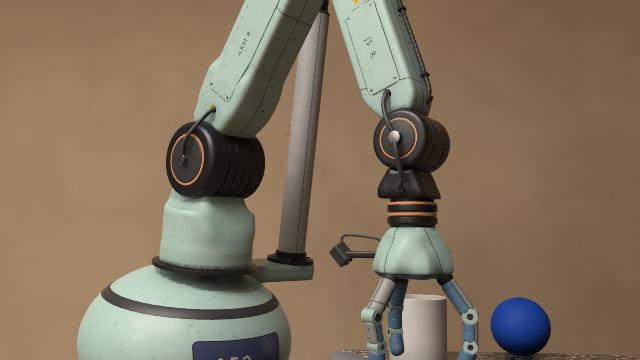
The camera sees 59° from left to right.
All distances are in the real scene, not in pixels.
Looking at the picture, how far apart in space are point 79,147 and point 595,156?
6.713 ft

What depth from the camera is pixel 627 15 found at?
2.208 meters

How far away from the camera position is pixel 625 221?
2124mm

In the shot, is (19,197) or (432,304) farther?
(19,197)

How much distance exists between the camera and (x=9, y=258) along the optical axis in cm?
230.2

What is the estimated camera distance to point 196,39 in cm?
234.1

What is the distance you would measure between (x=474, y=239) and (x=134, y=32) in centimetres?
161.6

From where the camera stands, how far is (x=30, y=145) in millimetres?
2349

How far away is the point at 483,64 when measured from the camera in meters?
2.233

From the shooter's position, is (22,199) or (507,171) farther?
(22,199)

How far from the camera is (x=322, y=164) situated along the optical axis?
224.1 cm

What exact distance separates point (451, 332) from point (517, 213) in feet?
1.692

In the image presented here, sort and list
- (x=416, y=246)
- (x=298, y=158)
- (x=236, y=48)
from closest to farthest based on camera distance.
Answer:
1. (x=416, y=246)
2. (x=236, y=48)
3. (x=298, y=158)

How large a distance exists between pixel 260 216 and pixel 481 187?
0.866m

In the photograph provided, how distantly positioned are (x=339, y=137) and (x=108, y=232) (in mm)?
1004

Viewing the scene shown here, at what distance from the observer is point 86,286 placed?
89.12 inches

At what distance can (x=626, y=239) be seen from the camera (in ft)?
6.945

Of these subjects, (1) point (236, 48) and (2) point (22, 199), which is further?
(2) point (22, 199)

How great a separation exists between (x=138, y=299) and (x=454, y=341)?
1.575 meters

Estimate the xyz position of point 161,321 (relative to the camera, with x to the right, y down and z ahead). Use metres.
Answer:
(-0.221, 0.197, 0.790)

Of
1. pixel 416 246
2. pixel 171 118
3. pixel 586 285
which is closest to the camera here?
pixel 416 246

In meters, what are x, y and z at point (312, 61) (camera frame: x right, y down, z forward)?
(-0.014, -0.221, 1.057)

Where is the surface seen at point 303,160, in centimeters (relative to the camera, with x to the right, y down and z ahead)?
(-3.1, -3.6, 105.9)
